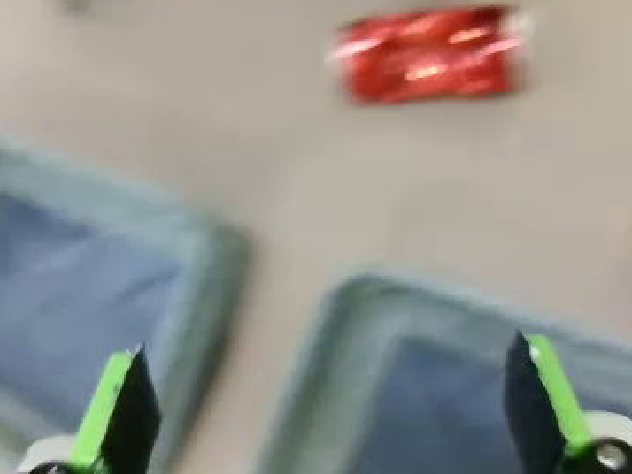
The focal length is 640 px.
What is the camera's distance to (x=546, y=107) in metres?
0.42

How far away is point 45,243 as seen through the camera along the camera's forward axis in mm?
492

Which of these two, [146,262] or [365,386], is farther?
[146,262]

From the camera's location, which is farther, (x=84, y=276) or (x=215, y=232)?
(x=84, y=276)

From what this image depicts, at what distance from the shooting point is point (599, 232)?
15.63 inches

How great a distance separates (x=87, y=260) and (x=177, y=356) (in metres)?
0.14

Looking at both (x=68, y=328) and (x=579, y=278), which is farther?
(x=68, y=328)

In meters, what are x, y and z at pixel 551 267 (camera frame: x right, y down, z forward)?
(0.152, 0.021, 0.402)

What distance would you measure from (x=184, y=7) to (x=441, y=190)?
0.26 meters

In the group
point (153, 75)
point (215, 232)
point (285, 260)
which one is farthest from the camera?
point (153, 75)

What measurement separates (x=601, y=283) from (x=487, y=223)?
3.37 inches

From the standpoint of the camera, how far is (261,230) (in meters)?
0.46

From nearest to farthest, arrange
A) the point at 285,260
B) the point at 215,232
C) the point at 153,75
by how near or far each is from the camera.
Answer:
the point at 215,232, the point at 285,260, the point at 153,75

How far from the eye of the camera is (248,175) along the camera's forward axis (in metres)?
0.47

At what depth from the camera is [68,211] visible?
19.34 inches

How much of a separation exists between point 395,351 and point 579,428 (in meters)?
0.31

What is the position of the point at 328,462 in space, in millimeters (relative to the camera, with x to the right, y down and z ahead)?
(9, 147, 405)

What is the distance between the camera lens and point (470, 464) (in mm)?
387

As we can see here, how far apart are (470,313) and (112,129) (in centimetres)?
31.5

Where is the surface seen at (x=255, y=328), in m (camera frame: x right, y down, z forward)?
(-0.041, 0.063, 0.443)

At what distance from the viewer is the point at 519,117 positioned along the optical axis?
42.3 cm

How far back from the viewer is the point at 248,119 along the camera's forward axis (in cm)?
47.5

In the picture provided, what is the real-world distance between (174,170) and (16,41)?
0.24 metres
